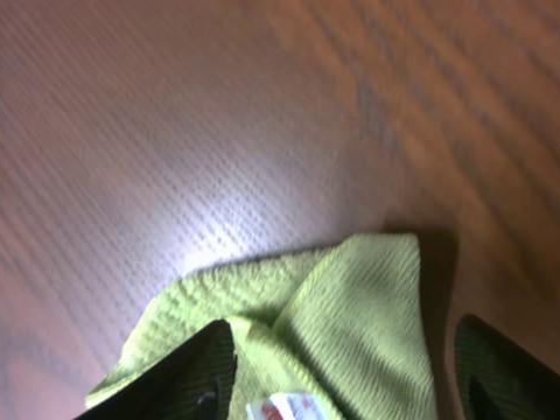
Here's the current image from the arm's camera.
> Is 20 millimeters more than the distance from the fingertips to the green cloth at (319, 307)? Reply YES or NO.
NO
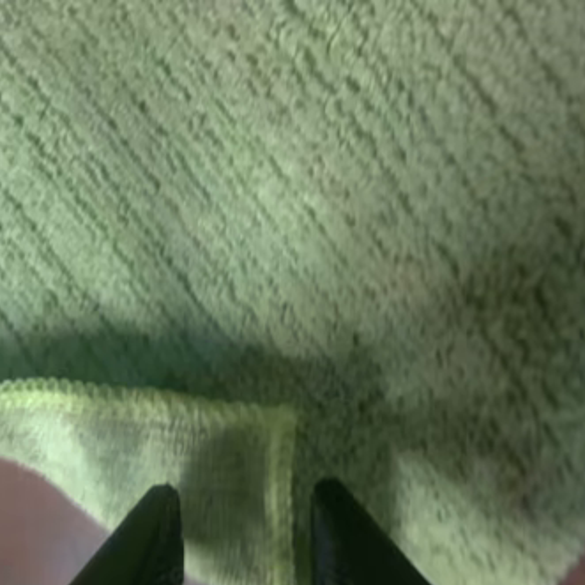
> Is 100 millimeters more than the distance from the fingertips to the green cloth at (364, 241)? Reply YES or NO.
YES
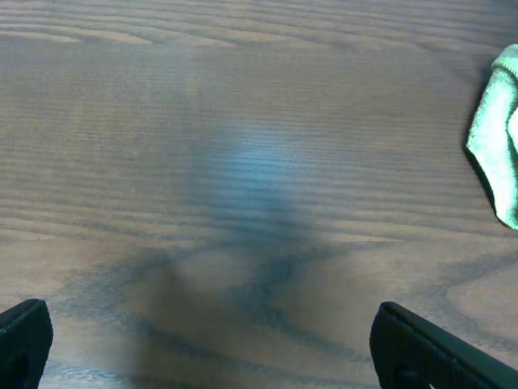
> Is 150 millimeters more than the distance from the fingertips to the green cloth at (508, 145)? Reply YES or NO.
NO
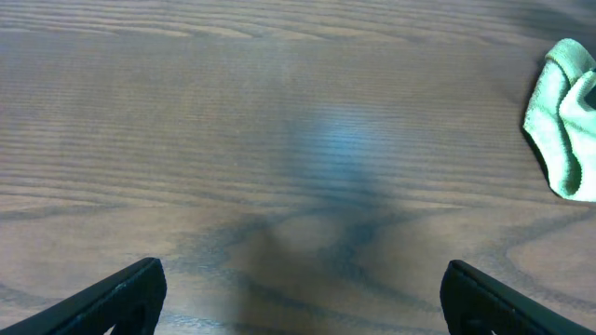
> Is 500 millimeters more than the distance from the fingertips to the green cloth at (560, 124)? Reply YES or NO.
YES
